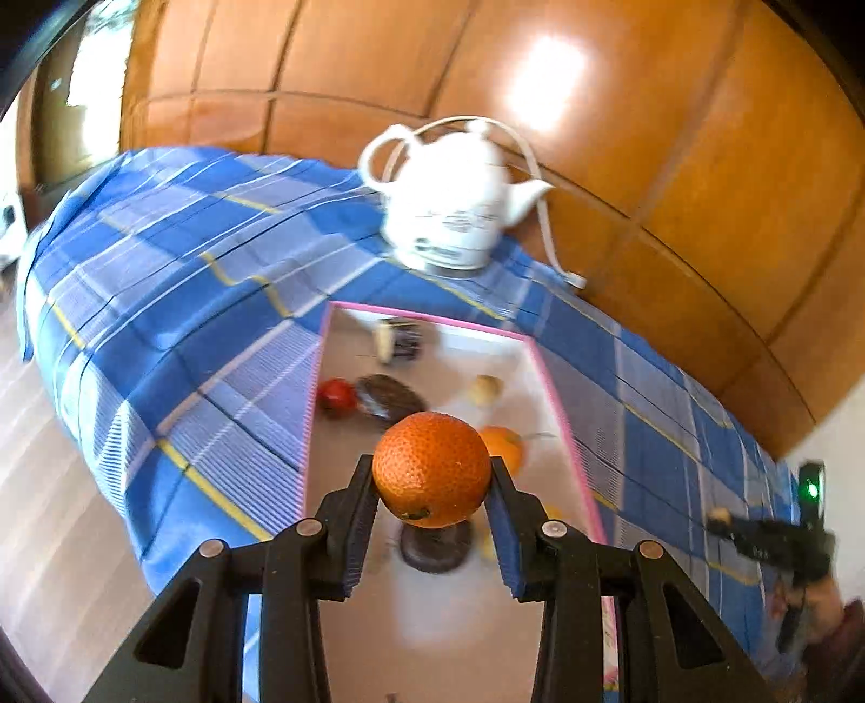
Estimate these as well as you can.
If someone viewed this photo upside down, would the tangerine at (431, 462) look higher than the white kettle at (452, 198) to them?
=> yes
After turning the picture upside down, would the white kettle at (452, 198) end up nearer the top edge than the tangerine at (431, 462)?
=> no
